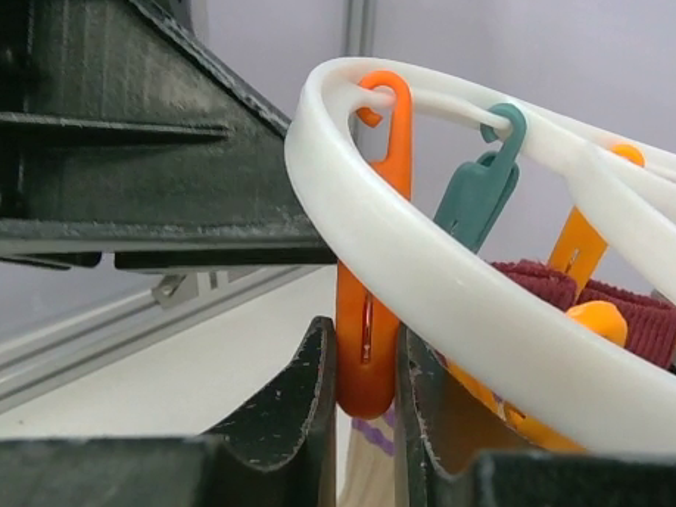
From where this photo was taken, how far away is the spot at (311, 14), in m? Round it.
The estimated depth of the spot at (311, 14) from the camera is 0.72 meters.
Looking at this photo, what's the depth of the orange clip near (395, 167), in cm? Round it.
Measured from the camera, the orange clip near (395, 167) is 11 centimeters away.
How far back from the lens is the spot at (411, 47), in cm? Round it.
In this image, the depth of the spot at (411, 47) is roughly 71 centimeters.
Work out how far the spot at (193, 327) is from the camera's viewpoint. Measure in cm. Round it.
The range from the camera to the spot at (193, 327) is 69 centimeters.
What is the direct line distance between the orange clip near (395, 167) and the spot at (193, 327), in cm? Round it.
The estimated distance from the spot at (193, 327) to the orange clip near (395, 167) is 61 centimeters.
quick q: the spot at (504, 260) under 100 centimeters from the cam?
Yes
